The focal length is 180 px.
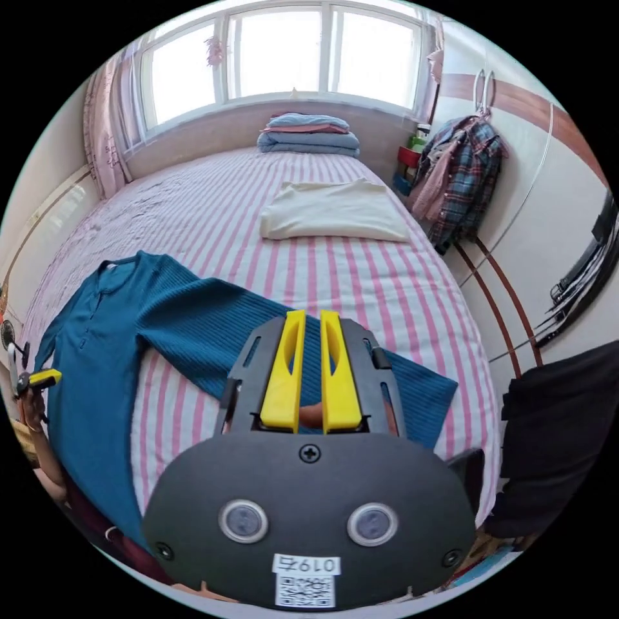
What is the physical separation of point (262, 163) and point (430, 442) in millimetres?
1588

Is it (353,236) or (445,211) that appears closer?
(353,236)

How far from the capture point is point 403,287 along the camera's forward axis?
0.41m

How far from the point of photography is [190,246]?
0.52 m

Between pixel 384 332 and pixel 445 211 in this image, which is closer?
pixel 384 332

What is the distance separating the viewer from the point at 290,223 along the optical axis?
1.725 feet

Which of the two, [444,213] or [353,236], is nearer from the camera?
[353,236]

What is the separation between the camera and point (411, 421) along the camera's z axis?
263mm

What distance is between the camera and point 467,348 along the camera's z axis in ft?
1.09

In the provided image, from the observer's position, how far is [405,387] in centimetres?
29.3

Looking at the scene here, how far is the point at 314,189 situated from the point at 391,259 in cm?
46.8

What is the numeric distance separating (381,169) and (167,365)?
2.85m

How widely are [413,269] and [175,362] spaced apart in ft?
2.06

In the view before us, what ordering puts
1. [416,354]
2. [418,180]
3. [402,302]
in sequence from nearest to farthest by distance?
[416,354], [402,302], [418,180]

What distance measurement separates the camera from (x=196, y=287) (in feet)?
1.31

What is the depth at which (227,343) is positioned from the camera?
0.34m

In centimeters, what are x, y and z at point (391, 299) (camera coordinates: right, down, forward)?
(18.5, -3.6, 39.9)

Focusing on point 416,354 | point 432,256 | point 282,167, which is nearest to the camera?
point 416,354

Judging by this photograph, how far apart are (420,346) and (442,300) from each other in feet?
0.52

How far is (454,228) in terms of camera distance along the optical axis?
1065mm

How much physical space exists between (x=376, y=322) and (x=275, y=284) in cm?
25.2

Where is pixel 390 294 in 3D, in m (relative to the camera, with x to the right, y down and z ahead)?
(0.185, -0.049, 0.406)

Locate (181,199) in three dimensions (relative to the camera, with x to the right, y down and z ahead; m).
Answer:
(-0.745, -0.653, 0.744)
